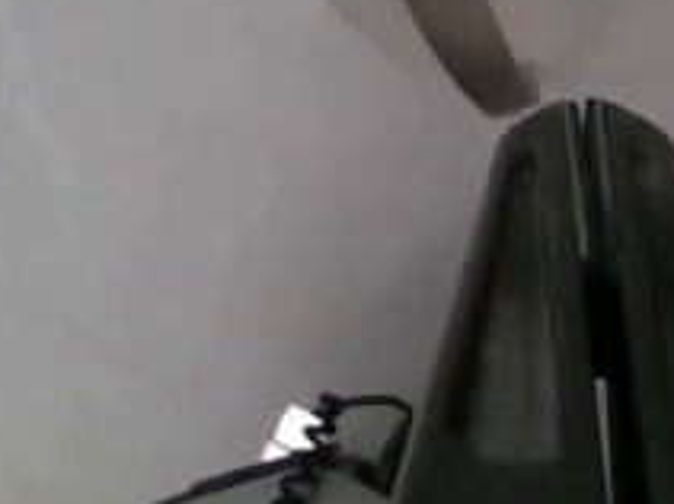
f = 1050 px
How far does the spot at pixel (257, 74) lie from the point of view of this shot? 42.9 inches
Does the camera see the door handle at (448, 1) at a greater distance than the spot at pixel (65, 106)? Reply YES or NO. NO
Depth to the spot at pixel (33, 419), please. 45.2 inches
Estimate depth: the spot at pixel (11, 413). 45.5 inches
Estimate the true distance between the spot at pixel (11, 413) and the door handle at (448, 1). 38.3 inches
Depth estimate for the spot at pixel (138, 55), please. 44.8 inches
